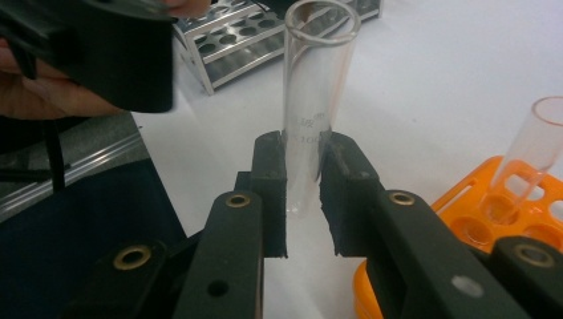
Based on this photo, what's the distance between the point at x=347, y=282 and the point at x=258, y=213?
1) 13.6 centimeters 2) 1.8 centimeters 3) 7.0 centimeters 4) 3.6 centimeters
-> 1
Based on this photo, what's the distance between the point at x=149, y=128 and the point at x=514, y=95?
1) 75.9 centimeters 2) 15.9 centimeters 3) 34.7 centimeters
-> 3
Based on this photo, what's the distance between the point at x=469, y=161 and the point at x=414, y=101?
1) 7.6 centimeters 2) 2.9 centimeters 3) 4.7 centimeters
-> 1
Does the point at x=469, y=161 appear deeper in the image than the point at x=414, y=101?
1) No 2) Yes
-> 1
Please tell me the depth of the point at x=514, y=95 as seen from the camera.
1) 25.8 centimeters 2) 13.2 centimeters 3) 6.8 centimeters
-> 1
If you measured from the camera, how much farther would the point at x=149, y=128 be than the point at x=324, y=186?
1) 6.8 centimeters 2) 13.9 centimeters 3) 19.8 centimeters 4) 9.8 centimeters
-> 3
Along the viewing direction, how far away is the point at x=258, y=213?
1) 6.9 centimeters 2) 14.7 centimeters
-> 1
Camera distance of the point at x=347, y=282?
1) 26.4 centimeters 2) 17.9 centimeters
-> 2
